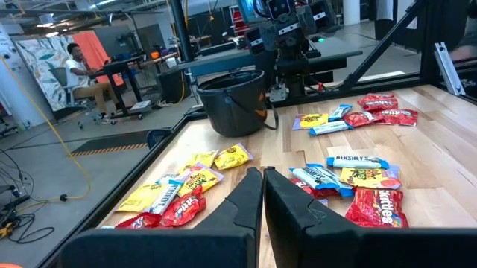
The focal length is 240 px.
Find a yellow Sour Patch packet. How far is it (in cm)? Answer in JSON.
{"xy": [234, 156], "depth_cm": 50.0}
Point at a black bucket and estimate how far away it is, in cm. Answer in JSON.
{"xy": [231, 93], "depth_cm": 53.8}
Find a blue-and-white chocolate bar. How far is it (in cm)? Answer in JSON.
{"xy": [355, 162], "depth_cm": 40.2}
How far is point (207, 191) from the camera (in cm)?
43.4
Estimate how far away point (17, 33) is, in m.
4.591
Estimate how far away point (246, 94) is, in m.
0.549
